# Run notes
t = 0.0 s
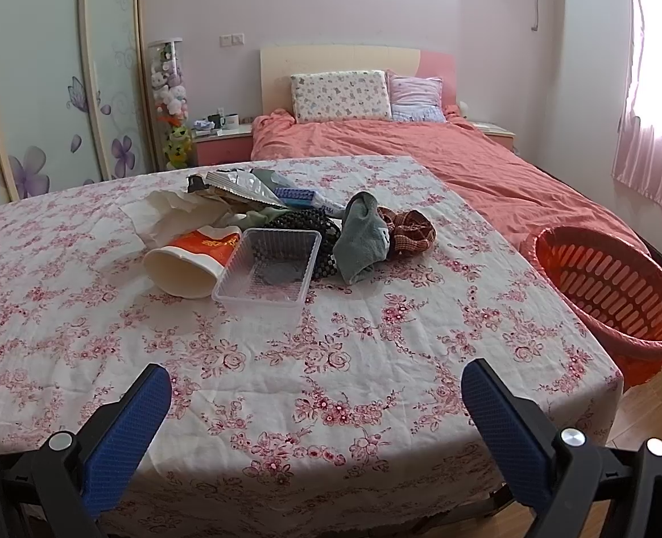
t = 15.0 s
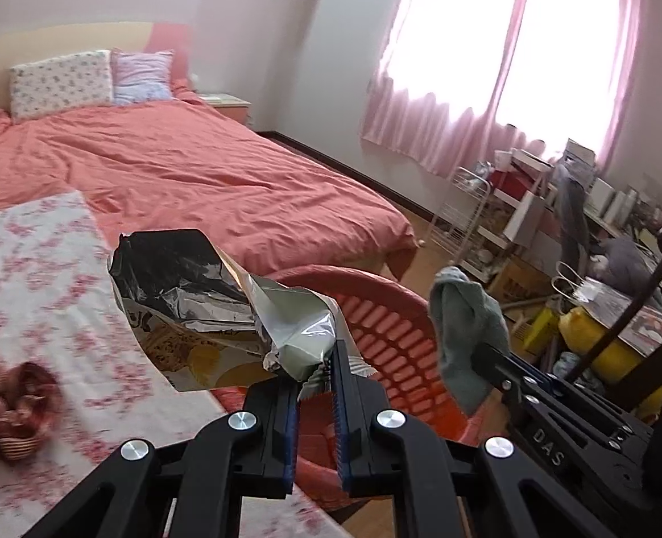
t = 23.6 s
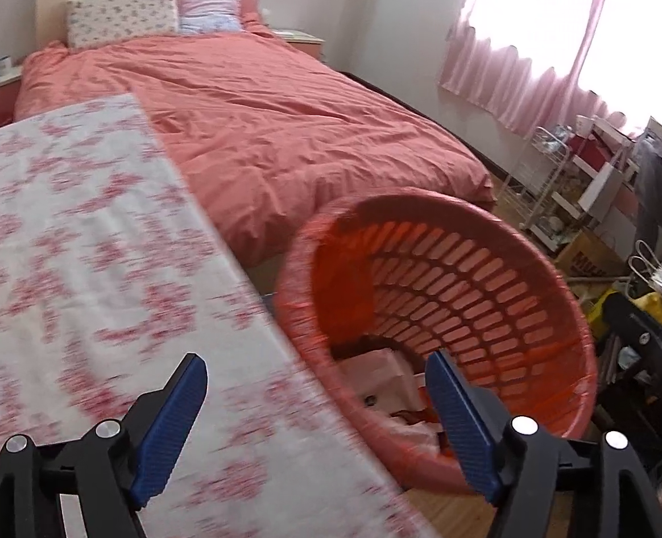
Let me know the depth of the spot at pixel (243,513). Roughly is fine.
118 millimetres from the camera.
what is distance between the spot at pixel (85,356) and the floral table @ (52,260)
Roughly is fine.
Roughly 80 millimetres.
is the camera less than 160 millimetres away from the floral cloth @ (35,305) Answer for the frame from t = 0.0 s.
no
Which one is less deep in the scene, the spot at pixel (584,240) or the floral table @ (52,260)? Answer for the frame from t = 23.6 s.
That's the floral table @ (52,260).
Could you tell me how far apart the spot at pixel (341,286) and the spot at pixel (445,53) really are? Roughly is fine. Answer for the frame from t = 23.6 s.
Close to 2587 millimetres.
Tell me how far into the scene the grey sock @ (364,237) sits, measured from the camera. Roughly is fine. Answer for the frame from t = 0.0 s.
Close to 324 millimetres.
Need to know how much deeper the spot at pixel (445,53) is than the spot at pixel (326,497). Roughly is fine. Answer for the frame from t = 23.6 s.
About 2044 millimetres further away.
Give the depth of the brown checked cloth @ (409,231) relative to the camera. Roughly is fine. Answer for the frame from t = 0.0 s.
Looks like 350 millimetres.
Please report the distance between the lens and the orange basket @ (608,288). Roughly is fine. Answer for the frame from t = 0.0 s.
457 millimetres, roughly.
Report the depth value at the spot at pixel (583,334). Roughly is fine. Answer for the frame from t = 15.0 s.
Around 763 millimetres.
